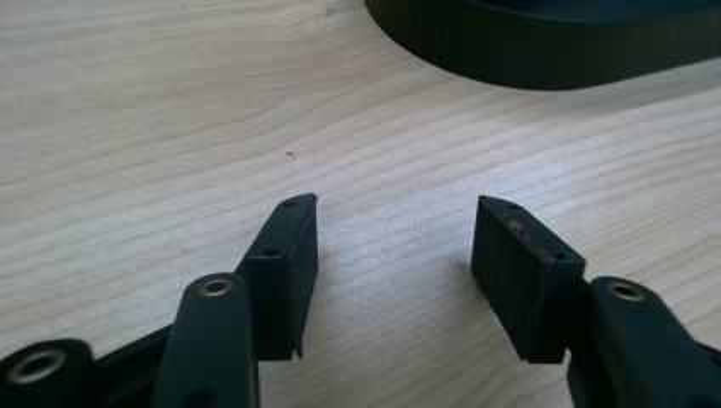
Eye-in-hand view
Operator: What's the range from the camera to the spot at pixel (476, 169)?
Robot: 128 mm
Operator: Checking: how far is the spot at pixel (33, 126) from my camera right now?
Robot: 135 mm
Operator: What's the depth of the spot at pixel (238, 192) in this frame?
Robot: 122 mm
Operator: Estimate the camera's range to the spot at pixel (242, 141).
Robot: 133 mm
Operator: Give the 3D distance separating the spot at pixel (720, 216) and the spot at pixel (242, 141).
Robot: 163 mm
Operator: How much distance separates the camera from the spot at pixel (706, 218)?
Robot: 120 mm
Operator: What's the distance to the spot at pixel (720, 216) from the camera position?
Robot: 120 mm
